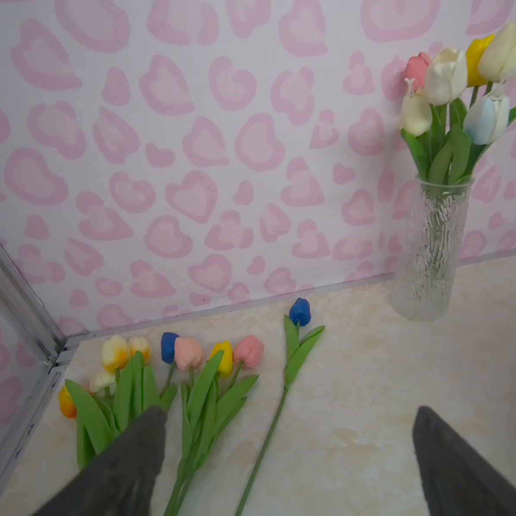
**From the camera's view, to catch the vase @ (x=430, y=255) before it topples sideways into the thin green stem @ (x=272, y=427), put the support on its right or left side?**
left

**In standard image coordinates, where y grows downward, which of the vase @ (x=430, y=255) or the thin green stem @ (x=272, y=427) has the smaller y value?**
the vase

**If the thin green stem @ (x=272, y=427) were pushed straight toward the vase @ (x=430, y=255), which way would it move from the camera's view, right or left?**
right

